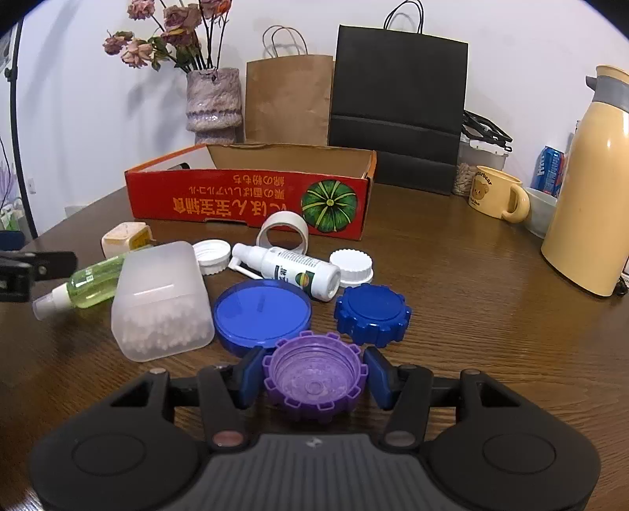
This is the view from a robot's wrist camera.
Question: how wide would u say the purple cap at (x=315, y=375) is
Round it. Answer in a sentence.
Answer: For the purple cap at (x=315, y=375), the width is 5 cm.

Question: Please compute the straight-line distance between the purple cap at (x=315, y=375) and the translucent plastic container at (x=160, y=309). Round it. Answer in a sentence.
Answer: The actual distance between the purple cap at (x=315, y=375) and the translucent plastic container at (x=160, y=309) is close to 10 cm.

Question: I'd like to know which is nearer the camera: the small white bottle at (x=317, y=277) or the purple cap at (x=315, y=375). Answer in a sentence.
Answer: Looking at the small white bottle at (x=317, y=277) and the purple cap at (x=315, y=375), the camera sits closer to the purple cap.

